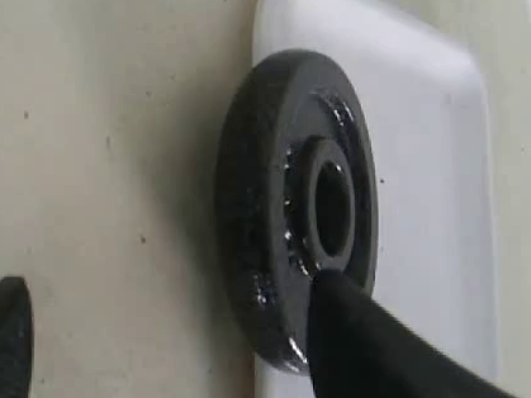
How far forward, along the gripper's axis, is the white tray at x=417, y=83 from the tips of the jaws? Tell me briefly.
=> 18 centimeters forward.
Tell me whether the white tray at x=417, y=83 is left or right of the end effector. Tell me briefly.
=> From what I can see, right.
